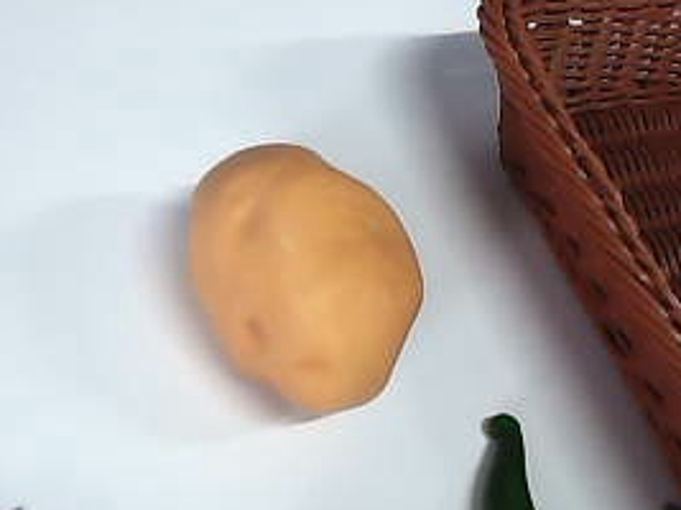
camera distance the point at 529,6 minus the point at 248,228 (cm): 10.1
estimated depth of the point at 309,82 (cm): 46.7
depth margin the point at 360,8 over the point at 195,320 (cm): 11.6
